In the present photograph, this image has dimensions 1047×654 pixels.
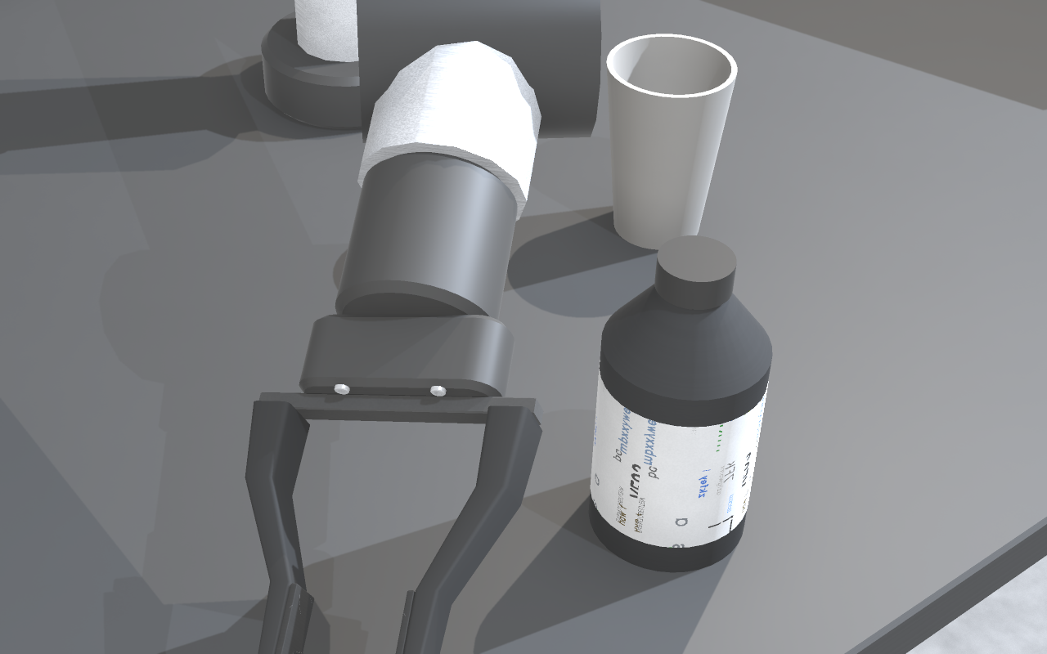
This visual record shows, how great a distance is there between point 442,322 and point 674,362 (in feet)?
0.369

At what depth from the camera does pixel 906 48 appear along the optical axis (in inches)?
39.48

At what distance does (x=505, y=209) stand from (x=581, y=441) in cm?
19.7

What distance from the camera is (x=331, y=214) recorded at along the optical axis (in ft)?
2.743

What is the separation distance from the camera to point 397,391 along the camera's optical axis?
1.651 feet

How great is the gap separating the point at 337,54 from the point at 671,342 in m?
0.393

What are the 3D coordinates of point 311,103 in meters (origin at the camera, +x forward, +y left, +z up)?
(0.894, 0.124, 0.130)

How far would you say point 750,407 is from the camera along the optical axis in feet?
1.949

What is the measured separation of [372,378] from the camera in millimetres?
502

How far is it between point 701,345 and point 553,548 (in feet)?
0.404

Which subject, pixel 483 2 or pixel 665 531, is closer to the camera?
pixel 483 2

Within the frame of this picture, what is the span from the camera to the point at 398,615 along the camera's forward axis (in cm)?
61.6

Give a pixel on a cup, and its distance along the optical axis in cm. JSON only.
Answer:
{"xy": [665, 132], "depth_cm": 76.5}

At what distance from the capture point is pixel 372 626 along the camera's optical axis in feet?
2.005

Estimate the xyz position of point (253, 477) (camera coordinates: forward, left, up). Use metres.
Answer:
(0.500, 0.088, -0.049)

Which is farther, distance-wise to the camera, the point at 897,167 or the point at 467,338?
the point at 897,167

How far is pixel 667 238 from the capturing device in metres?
0.813

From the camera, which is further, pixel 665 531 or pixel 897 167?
pixel 897 167
